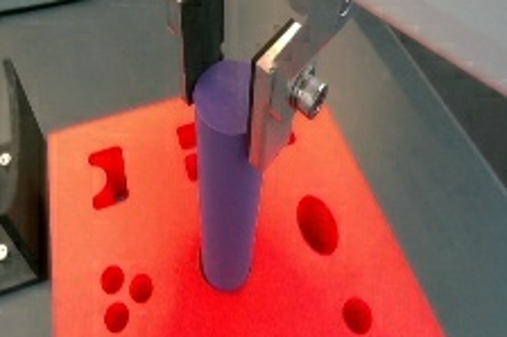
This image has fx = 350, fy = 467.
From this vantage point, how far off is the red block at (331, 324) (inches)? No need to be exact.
9

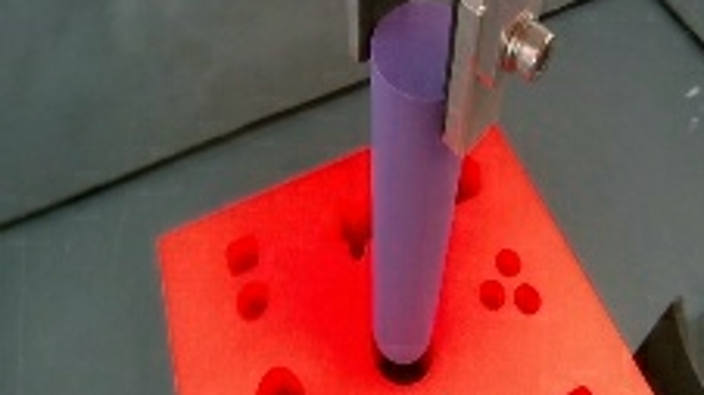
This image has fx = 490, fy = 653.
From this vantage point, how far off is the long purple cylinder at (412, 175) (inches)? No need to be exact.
6

